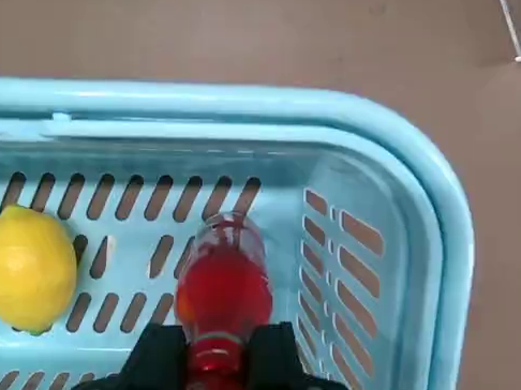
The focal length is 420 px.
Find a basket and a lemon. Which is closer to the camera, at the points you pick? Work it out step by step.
Basket: pixel (222, 98), depth ~ 12.6 cm
Lemon: pixel (26, 267), depth ~ 26.2 cm
Compare the depths: 12.6 < 26.2
Closer: basket
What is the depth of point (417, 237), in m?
0.147
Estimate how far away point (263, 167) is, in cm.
31.0
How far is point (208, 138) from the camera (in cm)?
13.5
